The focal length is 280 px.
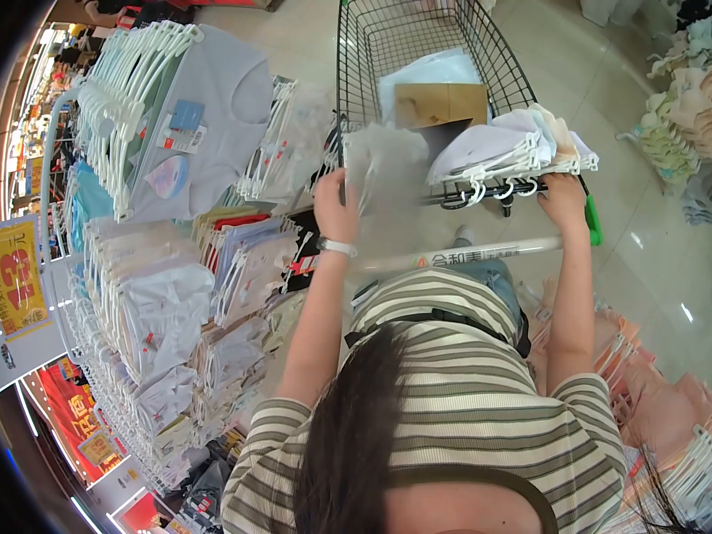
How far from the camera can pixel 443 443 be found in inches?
6.65

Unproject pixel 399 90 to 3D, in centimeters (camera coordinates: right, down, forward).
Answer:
(13.9, -63.9, 83.4)

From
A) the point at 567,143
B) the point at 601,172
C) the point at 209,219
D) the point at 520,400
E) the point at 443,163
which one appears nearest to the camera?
the point at 520,400

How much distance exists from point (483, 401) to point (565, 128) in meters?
0.483

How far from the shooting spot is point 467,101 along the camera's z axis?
0.773 m

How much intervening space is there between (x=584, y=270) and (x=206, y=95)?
609 mm

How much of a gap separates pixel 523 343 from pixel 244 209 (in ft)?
2.611

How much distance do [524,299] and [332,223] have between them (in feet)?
3.959

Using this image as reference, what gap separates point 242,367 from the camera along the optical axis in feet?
3.413

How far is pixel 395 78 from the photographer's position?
0.820 meters

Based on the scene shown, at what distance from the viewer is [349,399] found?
20.4 cm

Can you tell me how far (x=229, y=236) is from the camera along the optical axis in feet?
2.182

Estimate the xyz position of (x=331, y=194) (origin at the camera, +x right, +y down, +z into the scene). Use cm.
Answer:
(-4.1, -11.6, 43.1)

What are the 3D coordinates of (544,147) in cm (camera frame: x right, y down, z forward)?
(27.8, -18.0, 30.9)

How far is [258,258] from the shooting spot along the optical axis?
69.5 cm

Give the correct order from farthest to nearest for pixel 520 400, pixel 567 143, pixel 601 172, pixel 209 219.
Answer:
pixel 601 172 > pixel 209 219 > pixel 567 143 > pixel 520 400

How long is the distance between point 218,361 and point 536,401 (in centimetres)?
94.5

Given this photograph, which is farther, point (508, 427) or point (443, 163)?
point (443, 163)

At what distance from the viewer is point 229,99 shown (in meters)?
0.327

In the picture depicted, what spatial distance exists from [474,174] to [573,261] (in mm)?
230

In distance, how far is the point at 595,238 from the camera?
0.331 m

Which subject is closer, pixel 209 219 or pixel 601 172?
pixel 209 219

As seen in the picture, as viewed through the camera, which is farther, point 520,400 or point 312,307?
point 312,307
